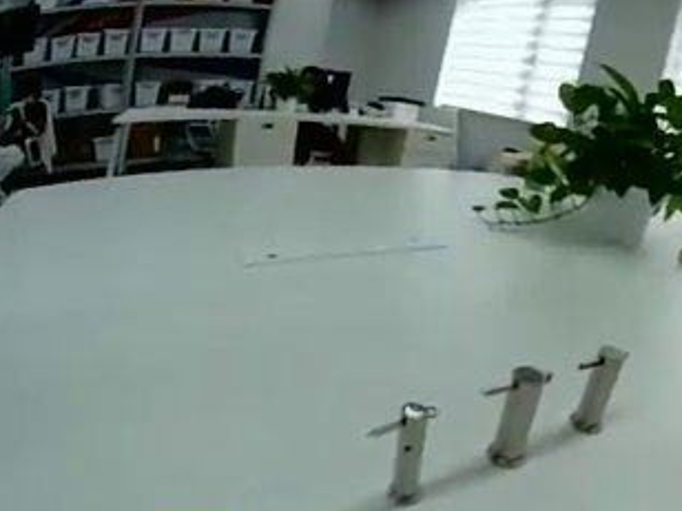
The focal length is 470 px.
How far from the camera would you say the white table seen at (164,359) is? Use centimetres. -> 35.4
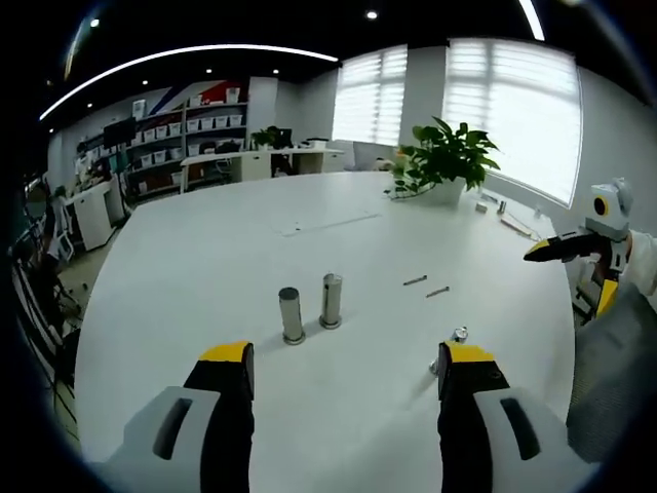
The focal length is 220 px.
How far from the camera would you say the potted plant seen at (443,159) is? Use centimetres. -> 73.0
